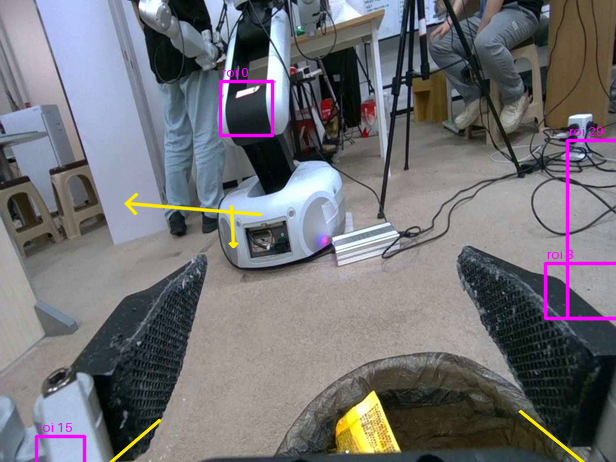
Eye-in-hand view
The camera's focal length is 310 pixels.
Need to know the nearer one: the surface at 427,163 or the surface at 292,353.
The surface at 292,353 is closest.
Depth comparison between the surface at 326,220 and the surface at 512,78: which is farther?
The surface at 512,78 is more distant.
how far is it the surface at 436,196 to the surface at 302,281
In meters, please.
~0.73 metres
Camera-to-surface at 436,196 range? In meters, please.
Around 1.40 metres.
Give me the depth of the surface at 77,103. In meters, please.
It's about 1.71 metres away.
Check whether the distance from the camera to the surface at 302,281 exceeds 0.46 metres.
Yes
